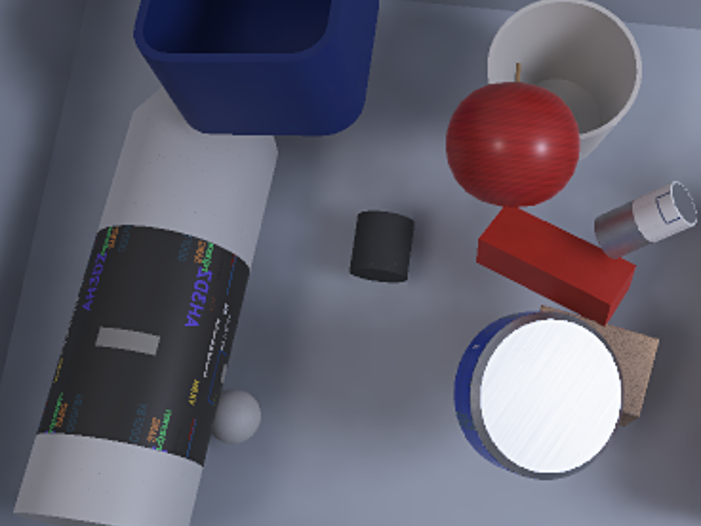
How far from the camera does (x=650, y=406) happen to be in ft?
2.034

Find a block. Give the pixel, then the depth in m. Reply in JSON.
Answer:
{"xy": [555, 263], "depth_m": 0.570}

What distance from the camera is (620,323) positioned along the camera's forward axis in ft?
2.081

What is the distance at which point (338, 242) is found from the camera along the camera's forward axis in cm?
67.1

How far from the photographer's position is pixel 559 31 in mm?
625

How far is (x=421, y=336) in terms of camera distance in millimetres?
649

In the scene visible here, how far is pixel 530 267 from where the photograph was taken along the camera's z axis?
1.876 feet

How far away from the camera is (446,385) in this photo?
0.640 m

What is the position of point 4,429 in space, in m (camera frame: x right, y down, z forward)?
(-0.209, 0.102, 0.671)

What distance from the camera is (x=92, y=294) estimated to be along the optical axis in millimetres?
578
